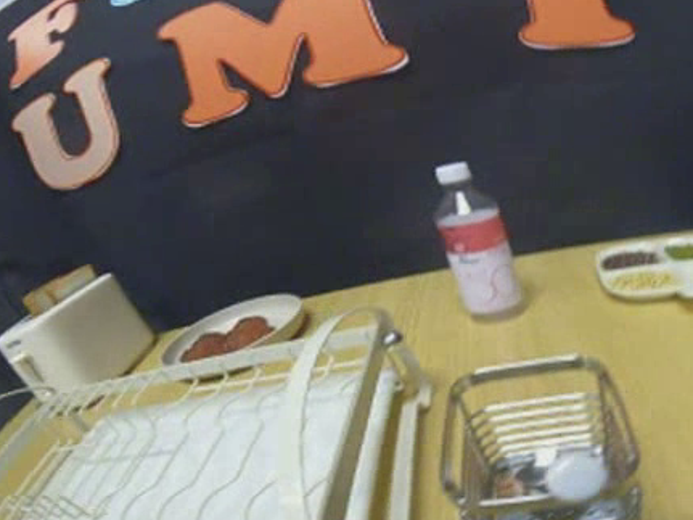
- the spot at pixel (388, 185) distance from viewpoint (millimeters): 763
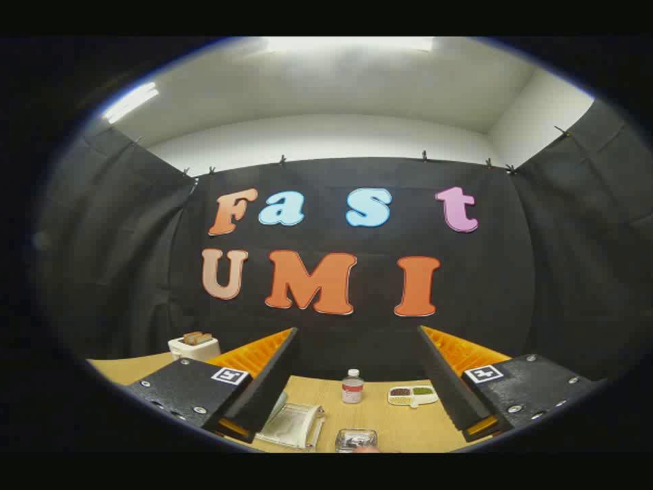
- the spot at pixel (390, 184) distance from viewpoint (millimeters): 930
